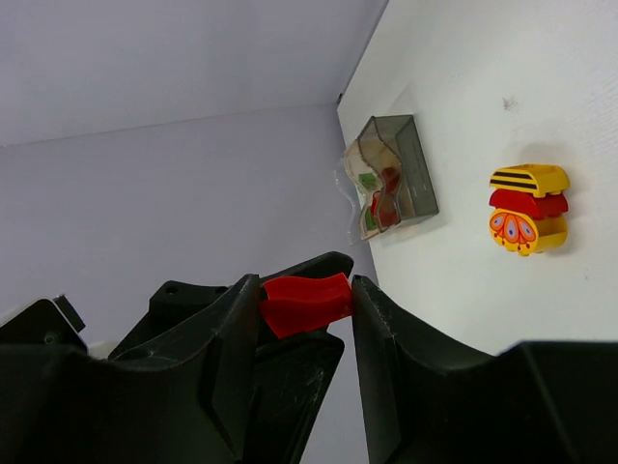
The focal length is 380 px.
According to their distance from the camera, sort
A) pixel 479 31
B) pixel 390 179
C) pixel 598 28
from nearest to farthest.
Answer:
1. pixel 598 28
2. pixel 479 31
3. pixel 390 179

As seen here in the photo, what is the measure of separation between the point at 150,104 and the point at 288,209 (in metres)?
0.353

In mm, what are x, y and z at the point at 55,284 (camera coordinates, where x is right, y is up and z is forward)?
(-494, -107, 744)

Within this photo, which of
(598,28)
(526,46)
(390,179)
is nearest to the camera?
(598,28)

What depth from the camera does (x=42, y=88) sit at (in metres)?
0.640

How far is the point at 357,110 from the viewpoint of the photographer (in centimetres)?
76.0

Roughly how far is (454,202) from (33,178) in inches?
31.83

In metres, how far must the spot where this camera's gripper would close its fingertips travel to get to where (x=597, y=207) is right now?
0.280

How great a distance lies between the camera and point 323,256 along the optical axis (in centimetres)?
18.2

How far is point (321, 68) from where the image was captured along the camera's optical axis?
2.497 ft

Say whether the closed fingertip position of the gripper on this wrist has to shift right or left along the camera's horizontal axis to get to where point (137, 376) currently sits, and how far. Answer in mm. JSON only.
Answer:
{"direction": "left", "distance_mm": 19}

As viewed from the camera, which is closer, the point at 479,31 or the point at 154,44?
the point at 479,31

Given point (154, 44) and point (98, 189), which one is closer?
point (154, 44)

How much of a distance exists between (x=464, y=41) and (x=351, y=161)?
0.954 ft

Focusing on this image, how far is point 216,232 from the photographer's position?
81.4cm

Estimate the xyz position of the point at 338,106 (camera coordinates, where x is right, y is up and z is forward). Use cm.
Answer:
(7.5, 28.1, 86.5)

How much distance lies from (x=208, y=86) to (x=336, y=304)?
28.00 inches

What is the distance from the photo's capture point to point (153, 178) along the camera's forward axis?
81.5 centimetres

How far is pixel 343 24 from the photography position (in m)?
0.646

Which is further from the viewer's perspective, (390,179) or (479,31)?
(390,179)

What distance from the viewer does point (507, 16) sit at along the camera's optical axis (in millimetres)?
355

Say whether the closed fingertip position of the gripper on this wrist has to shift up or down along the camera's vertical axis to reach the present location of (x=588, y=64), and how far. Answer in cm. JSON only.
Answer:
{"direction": "up", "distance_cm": 14.8}

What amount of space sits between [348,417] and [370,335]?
78.1 centimetres

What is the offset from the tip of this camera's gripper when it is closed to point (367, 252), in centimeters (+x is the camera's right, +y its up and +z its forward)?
(13.8, -2.9, 70.4)

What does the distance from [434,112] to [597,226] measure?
25.9 centimetres

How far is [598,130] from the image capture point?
289 mm

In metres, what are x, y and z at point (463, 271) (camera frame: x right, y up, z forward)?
(0.206, -0.053, 0.497)
